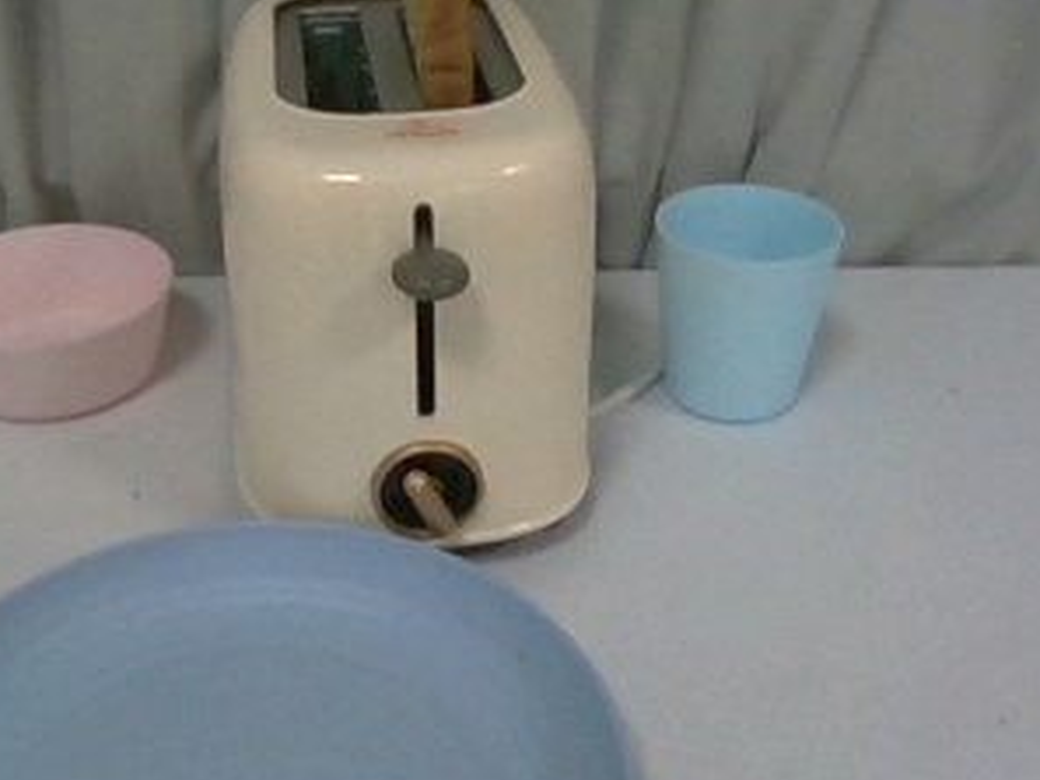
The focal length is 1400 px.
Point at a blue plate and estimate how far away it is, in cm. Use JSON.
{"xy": [292, 778], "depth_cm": 42.7}
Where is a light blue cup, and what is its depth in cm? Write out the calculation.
Position in the image: (737, 348)
Opposite edges: (749, 187), (749, 421)
Size in the image = 421 - 187 = 234 px
Real size ≈ 10.3 cm
Depth = focal length * real size / size in the image = 1400 * 10.3 / 234 = 61.6 cm
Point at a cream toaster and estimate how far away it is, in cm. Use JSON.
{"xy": [407, 243], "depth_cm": 44.4}
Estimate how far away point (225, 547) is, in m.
0.49
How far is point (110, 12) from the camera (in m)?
0.62
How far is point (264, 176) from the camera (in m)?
0.45
